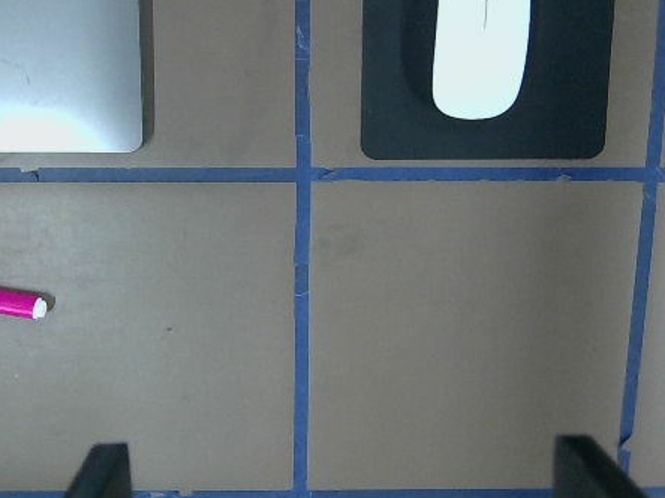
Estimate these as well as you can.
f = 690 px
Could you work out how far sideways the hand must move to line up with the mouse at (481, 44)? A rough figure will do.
Right 11 centimetres

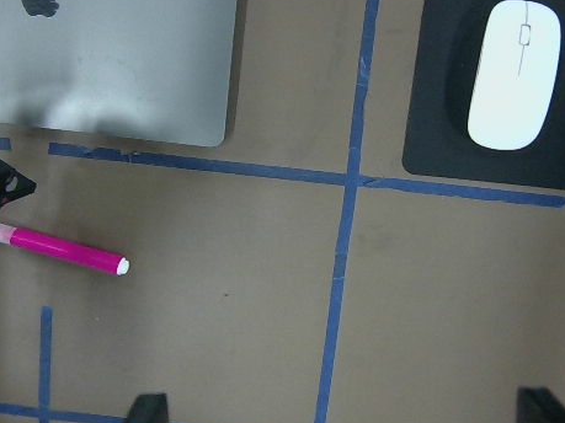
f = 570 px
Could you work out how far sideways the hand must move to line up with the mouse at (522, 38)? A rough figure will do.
Right 15 centimetres

